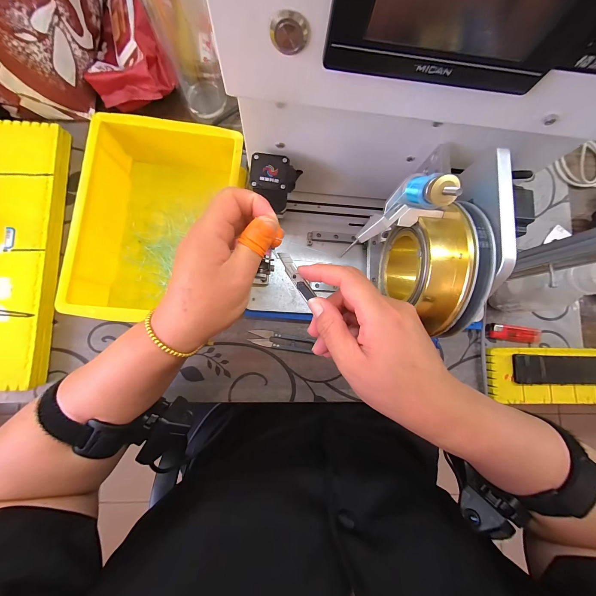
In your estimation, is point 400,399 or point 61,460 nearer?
point 400,399

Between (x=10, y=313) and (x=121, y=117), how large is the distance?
282mm

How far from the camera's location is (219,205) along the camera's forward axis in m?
0.18

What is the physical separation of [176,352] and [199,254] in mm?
78

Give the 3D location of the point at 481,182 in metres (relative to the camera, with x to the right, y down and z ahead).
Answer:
(0.146, -0.092, 0.203)

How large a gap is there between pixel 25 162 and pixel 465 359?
67.9 cm

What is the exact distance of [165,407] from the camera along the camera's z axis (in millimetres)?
249

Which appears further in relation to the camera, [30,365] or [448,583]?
[30,365]

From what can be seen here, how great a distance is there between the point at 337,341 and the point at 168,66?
416 millimetres

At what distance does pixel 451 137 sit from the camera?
0.27m

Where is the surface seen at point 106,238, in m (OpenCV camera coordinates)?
(-0.249, -0.077, 0.331)

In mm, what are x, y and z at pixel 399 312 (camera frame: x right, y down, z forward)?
(69, 10, 174)

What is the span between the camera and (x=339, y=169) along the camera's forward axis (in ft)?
1.05

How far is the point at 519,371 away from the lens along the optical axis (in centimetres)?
36.5

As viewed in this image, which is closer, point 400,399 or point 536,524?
point 400,399

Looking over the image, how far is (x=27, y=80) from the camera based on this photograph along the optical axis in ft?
1.02

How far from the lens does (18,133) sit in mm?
344

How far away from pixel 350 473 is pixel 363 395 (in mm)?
95

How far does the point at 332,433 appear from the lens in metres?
0.28

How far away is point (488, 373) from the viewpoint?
374mm

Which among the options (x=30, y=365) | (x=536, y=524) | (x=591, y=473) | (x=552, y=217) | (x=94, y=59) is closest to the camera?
(x=591, y=473)

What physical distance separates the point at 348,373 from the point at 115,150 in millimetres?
406

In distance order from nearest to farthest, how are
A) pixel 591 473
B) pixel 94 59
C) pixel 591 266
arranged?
pixel 591 473, pixel 591 266, pixel 94 59
